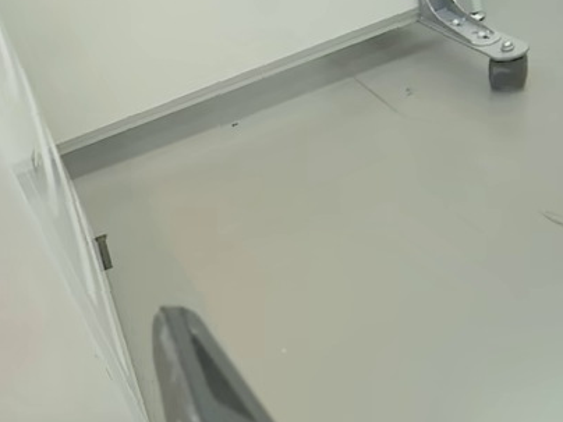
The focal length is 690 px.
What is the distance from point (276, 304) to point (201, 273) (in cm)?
11.5

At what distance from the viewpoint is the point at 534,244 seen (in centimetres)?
78.4

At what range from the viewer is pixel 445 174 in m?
0.91

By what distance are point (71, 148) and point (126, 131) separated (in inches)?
3.86

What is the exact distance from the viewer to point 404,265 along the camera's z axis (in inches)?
31.44

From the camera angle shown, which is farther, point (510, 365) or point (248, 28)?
point (248, 28)

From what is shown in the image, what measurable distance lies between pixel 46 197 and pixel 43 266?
71 mm

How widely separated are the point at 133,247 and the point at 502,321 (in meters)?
0.45

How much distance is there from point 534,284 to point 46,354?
0.47 m

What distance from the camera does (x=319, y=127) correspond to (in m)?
1.07

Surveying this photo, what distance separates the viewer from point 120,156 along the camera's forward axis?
114.0 centimetres

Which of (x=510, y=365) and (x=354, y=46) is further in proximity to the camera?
(x=354, y=46)

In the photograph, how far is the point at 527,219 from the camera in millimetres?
817

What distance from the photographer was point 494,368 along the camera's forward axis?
2.192ft

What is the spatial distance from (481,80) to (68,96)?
1.801 ft

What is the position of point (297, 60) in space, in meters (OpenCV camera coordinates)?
(0.015, -0.215, 1.099)

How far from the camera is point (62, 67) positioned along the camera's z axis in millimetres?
983

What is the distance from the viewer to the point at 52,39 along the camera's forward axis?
96.0 centimetres

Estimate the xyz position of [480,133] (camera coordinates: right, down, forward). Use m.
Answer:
(0.222, -0.088, 0.961)

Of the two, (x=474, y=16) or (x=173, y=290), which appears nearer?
(x=173, y=290)

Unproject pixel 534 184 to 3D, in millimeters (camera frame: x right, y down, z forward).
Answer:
(253, -23, 861)
